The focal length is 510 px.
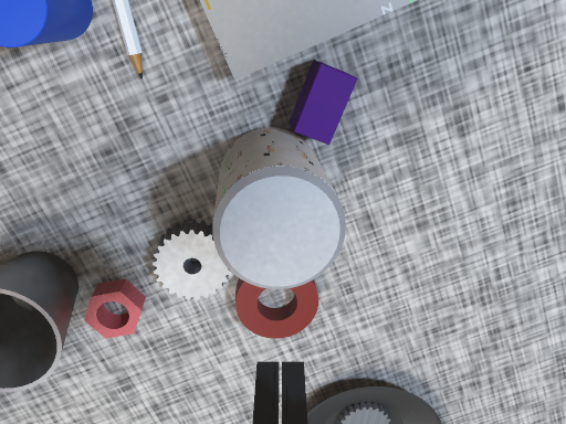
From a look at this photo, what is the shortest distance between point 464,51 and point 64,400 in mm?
428

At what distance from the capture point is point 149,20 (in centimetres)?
33.4

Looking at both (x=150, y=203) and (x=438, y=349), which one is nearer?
(x=150, y=203)

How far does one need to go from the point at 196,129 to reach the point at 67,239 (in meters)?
0.13

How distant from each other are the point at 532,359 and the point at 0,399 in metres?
0.47

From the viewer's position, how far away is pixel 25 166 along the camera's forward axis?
0.36m

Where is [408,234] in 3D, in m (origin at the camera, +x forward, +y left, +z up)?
(0.405, -0.101, -0.018)

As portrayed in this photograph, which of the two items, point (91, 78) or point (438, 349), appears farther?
point (438, 349)

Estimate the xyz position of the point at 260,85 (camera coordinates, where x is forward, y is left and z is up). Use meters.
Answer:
(0.354, 0.016, 0.089)

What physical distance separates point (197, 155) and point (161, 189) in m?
0.04

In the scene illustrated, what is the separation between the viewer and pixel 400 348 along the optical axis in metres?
0.45

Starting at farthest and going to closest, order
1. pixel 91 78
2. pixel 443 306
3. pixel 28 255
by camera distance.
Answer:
1. pixel 443 306
2. pixel 28 255
3. pixel 91 78

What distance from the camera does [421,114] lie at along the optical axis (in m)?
0.37

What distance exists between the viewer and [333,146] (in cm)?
37.4

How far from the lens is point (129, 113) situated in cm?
35.4

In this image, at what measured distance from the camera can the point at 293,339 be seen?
433 millimetres

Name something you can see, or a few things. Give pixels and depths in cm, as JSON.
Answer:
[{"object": "can", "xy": [275, 211], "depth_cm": 27.1}, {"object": "cup", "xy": [27, 325], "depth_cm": 38.7}, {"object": "gear", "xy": [189, 271], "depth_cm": 38.3}, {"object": "block", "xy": [322, 102], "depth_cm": 32.6}, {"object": "cylinder", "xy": [42, 21], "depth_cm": 25.3}, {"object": "nut", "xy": [109, 319], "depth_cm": 40.2}]

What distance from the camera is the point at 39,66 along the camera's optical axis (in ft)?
1.11
